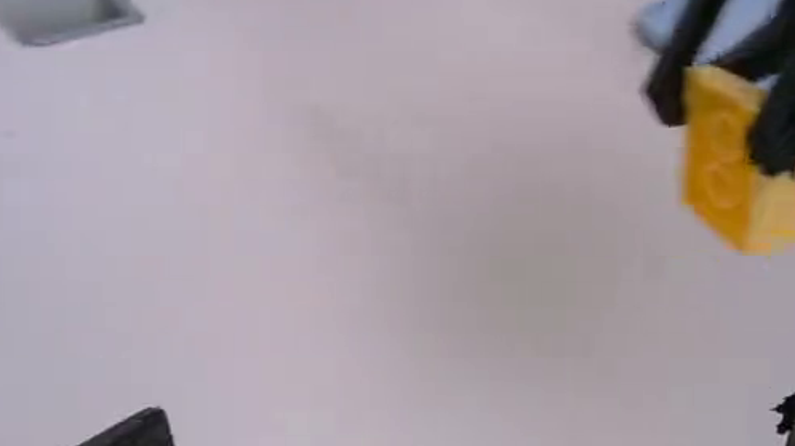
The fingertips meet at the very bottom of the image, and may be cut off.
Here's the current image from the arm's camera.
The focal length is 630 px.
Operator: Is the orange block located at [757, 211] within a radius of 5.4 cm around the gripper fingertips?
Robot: no
